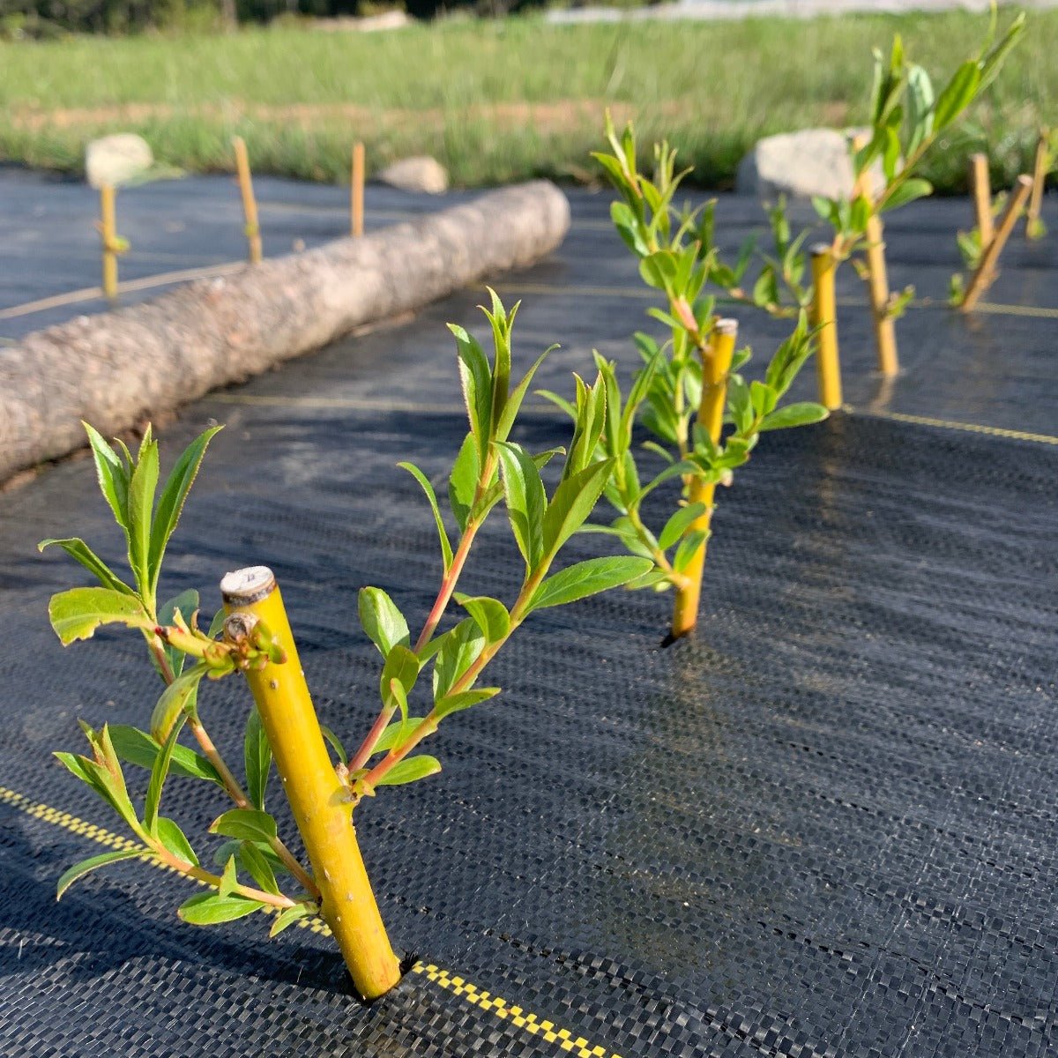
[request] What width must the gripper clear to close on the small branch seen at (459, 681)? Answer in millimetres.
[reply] 4 mm
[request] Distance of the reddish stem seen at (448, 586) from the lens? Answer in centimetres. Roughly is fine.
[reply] 50 cm
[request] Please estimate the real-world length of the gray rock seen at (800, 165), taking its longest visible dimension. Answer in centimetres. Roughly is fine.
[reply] 19 cm
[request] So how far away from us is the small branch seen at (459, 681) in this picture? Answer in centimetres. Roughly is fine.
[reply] 50 cm
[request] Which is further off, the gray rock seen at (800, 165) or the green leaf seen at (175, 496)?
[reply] the gray rock
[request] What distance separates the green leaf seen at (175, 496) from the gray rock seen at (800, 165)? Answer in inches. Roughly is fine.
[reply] 72 in
